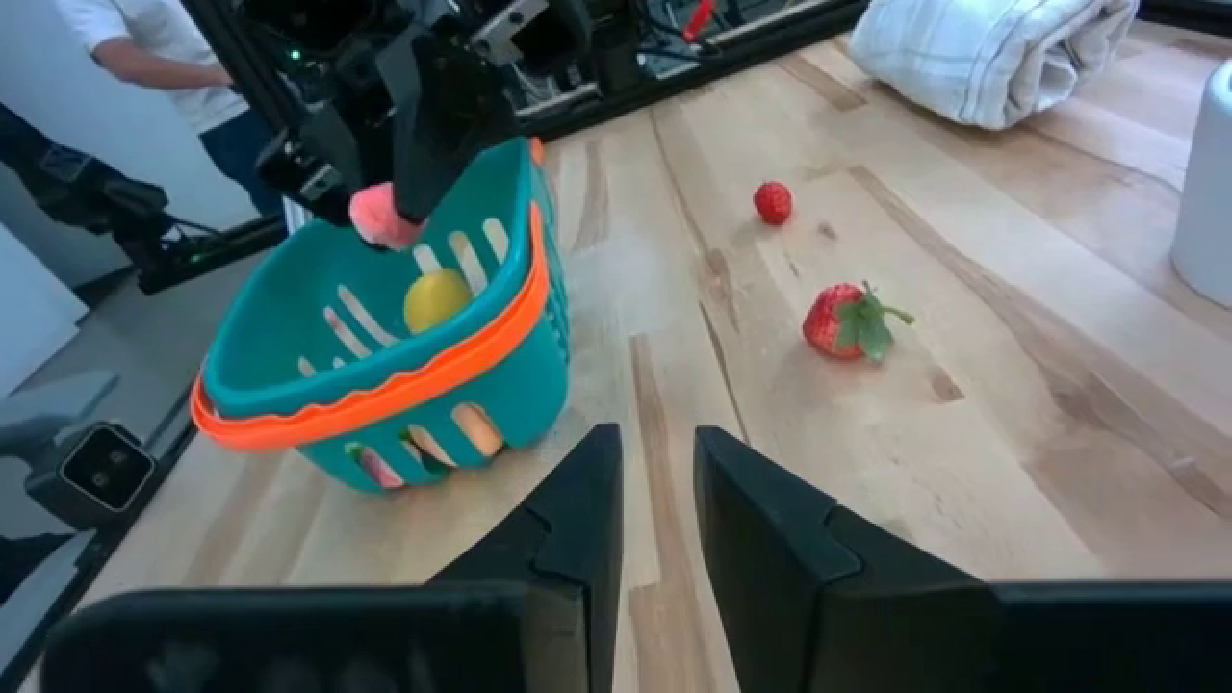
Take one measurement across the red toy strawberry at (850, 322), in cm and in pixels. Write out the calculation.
Real span ≈ 3.7 cm
Edges: (818, 299), (887, 349)
Apparent span = √((887 - 818)² + (349 - 299)²) = 85 px
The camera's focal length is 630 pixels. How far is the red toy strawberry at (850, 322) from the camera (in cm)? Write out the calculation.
Depth = focal length × real span / apparent span = 630 × 3.7 / 85 = 27.4 cm
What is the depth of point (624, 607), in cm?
23.0
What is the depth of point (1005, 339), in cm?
26.6
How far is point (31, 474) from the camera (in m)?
0.354
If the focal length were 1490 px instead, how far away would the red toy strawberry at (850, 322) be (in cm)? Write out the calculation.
Depth = focal length × real span / apparent span = 1490 × 3.7 / 85 = 64.9 cm
